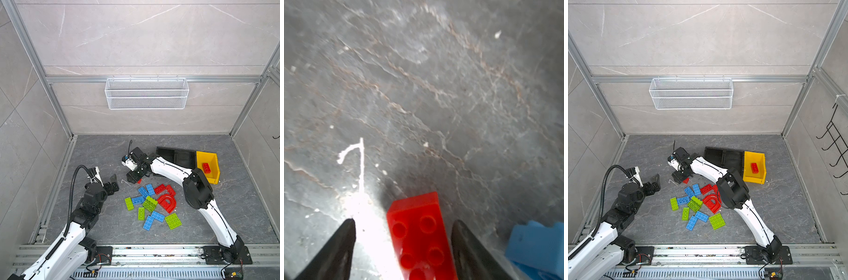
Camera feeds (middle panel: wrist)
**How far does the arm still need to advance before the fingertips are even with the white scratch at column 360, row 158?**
3.8 centimetres

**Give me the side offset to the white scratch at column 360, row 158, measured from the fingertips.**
left 3.0 centimetres

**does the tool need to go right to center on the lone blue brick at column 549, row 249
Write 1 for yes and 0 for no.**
1

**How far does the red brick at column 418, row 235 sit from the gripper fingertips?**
1.0 centimetres

